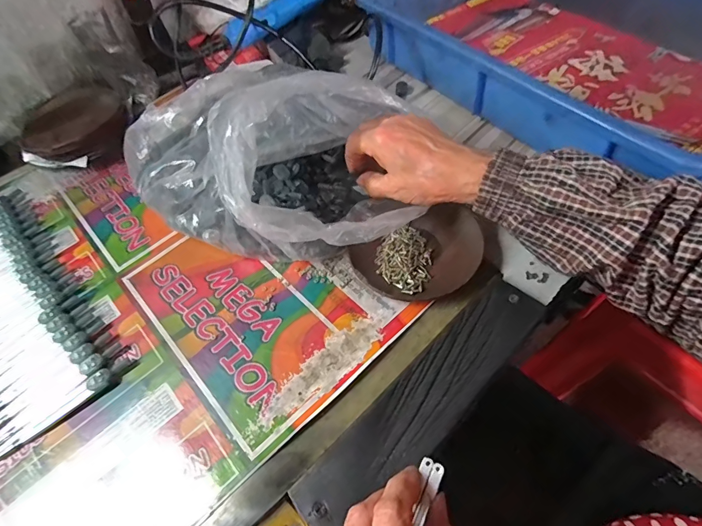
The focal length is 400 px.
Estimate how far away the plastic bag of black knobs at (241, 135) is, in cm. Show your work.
Edge pixels: (150, 208), (427, 208)
Physical size ≈ 25.0 cm
Size in pixels = 427 - 150 = 277 px
Depth = focal length · physical size / size in pixels = 400 · 25.0 / 277 = 36.1 cm
